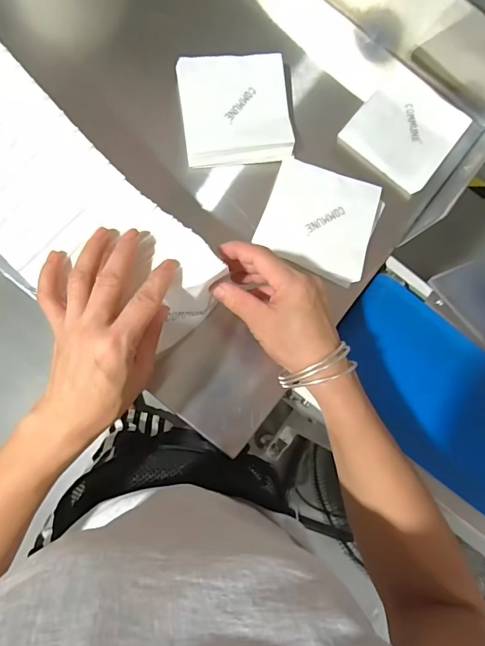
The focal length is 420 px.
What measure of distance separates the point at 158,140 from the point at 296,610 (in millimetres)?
475

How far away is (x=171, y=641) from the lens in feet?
0.63

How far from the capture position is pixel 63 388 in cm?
29.6

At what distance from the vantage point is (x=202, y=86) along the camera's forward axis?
46.3 centimetres

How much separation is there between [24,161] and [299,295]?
24.8cm

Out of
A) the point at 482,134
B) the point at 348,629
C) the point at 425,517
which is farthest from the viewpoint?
the point at 482,134

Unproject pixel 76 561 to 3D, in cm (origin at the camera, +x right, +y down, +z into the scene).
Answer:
(-8.6, 12.3, 21.5)

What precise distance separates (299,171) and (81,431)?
0.35 meters

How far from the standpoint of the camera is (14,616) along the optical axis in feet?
0.61

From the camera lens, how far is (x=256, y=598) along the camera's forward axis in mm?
217

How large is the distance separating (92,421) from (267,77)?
0.41 m

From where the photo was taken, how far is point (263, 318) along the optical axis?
1.125ft

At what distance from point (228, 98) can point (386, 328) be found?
31.4 centimetres

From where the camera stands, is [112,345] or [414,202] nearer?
[112,345]

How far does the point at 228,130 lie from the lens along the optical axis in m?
0.46

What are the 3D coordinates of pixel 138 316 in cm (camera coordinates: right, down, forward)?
(-7.5, -0.5, 30.0)

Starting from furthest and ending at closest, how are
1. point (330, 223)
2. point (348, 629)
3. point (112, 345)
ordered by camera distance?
point (330, 223) → point (112, 345) → point (348, 629)

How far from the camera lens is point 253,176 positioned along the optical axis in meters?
0.47

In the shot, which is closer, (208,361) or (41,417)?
(41,417)

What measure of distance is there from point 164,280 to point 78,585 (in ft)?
0.65

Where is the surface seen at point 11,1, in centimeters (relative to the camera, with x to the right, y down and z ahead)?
(-34.7, -48.4, 62.9)

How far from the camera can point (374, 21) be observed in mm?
500

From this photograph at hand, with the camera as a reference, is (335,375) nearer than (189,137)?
Yes
